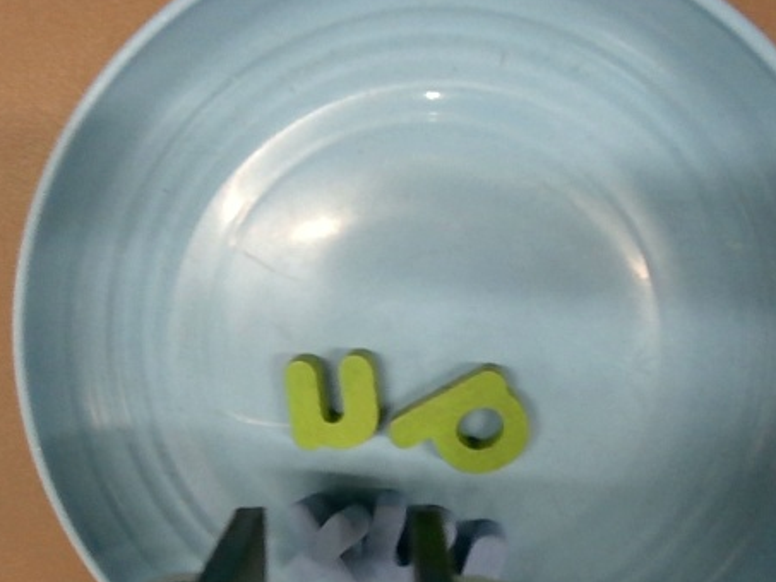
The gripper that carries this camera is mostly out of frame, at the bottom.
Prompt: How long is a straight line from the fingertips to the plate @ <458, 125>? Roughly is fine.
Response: 11 cm

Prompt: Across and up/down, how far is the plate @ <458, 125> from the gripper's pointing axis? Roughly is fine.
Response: 3 cm to the right and 11 cm up

